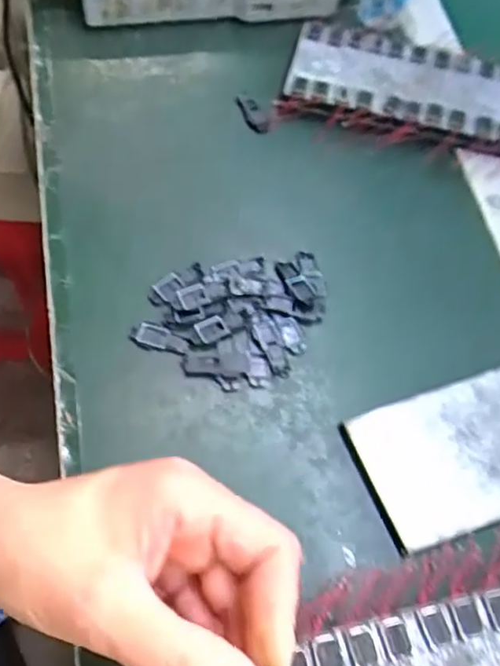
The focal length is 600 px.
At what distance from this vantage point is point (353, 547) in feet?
1.050

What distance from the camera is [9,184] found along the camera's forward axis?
0.682 m

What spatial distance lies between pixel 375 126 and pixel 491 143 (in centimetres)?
8.4

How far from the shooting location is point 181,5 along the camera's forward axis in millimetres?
504

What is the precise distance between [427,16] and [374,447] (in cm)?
35.5

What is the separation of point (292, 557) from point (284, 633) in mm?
24

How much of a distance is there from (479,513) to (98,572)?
0.766ft

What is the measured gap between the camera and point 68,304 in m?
0.378

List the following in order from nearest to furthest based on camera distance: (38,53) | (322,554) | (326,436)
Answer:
(322,554) → (326,436) → (38,53)

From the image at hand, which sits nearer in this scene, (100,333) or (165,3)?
(100,333)

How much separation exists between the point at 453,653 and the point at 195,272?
0.257m

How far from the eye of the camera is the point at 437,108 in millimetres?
471

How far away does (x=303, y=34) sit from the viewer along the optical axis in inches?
19.74

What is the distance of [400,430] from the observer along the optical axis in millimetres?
355

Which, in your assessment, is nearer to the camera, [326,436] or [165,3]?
[326,436]

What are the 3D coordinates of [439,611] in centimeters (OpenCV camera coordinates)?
(8.4, 12.4, 26.2)

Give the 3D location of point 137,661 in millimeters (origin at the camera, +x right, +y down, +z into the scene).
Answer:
(-33, 98, 166)

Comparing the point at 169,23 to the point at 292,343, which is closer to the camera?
the point at 292,343

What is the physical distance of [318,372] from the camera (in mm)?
377

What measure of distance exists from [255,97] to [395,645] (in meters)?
0.386

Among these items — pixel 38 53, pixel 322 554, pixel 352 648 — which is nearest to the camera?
pixel 352 648

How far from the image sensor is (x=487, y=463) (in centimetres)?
35.1

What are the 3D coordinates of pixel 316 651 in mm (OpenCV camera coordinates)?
(29, 136, 246)
